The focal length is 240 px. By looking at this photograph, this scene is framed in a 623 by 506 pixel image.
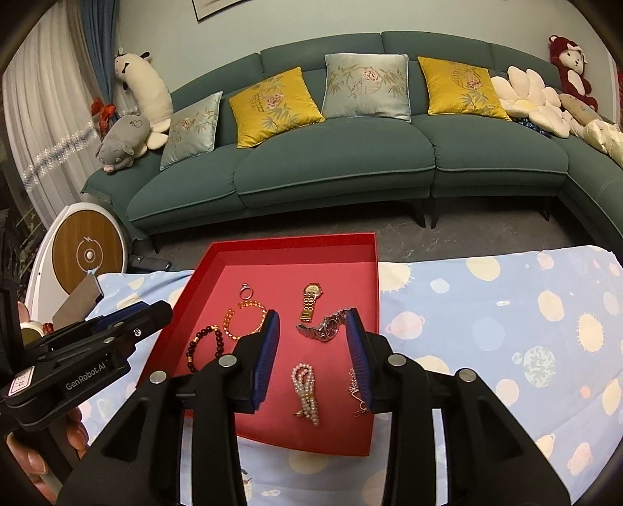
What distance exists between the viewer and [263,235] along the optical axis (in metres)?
1.103

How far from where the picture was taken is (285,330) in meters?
0.261

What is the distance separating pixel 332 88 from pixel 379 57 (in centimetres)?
28.9

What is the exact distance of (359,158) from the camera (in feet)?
2.286

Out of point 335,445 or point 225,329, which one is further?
point 225,329

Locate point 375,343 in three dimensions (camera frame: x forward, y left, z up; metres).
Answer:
(0.091, -0.026, -0.038)

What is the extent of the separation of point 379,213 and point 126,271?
1.420 m

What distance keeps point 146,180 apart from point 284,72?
94.7 centimetres

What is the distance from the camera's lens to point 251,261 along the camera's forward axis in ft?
1.141

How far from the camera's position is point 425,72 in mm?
830

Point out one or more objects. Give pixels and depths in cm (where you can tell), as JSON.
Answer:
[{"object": "silver watch", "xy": [327, 329], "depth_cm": 23.8}, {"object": "thin chain", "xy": [354, 390]}, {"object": "pearl bracelet", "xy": [306, 393]}, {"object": "tray floor", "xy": [272, 412], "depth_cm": 19.0}]

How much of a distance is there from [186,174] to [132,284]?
697mm

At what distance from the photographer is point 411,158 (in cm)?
66.4

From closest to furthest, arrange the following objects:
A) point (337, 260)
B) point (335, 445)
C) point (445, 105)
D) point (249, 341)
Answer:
point (249, 341)
point (335, 445)
point (337, 260)
point (445, 105)

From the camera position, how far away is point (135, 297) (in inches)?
13.57

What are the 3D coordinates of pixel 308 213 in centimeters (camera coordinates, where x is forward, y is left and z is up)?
(115.1, 1.4, 18.6)

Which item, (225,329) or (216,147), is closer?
(225,329)

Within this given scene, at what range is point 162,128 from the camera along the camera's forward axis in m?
1.159
